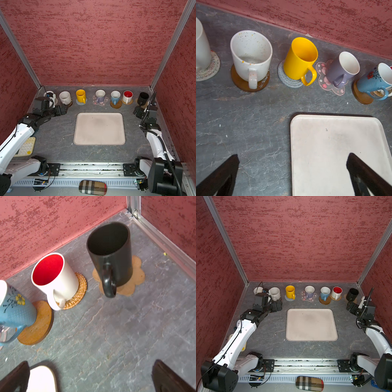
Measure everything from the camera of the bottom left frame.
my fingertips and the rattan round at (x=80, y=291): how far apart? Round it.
24 cm
